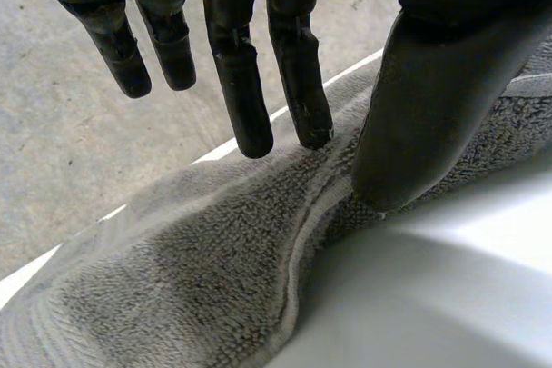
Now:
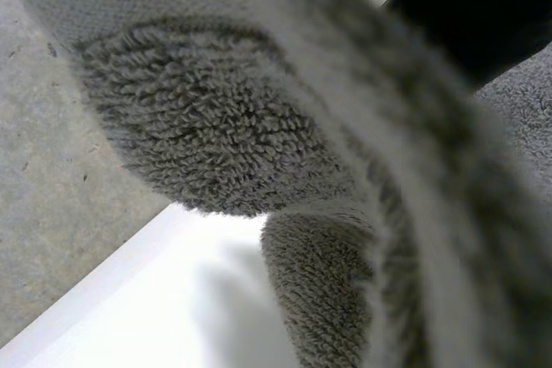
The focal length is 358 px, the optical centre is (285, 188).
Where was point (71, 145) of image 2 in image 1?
[62, 135]
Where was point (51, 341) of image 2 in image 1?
[13, 291]
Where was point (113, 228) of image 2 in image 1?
[88, 208]
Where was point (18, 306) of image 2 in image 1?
[1, 260]
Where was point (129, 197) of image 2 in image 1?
[105, 184]
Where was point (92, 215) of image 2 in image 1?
[71, 195]
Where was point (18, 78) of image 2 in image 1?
[26, 76]
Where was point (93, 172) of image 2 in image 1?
[78, 159]
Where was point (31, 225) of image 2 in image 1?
[20, 196]
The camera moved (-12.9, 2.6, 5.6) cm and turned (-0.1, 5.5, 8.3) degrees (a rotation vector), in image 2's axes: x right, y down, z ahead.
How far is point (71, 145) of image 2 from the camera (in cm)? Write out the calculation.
Match in image 1: (62, 135)
Lens distortion: small
With the camera's turn undone = (62, 135) rotated by (0.1, -5.5, -8.3) degrees = (5, 168)
Disparity in x = 5 - 71 = -66 px
Pixels from centre = 5 - 285 = -280 px
Depth = (focal length · move right - pixels from centre · move ahead) / disparity = (358 · (-12.9) - (-280) · 5.6) / (-66) = (-4618.2 - (-1568)) / (-66) = -3050.2 / (-66) = 46.2 cm
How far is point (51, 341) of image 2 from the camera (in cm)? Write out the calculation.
Match in image 1: (13, 291)
Lens distortion: small
With the camera's turn undone = (13, 291) rotated by (0.1, -5.5, -8.3) degrees = (-25, 343)
Disparity in x = -25 - 51 = -76 px
Pixels from centre = -25 - 285 = -310 px
Depth = (focal length · move right - pixels from centre · move ahead) / disparity = (358 · (-12.9) - (-310) · 5.6) / (-76) = (-4618.2 - (-1736)) / (-76) = -2882.2 / (-76) = 37.9 cm
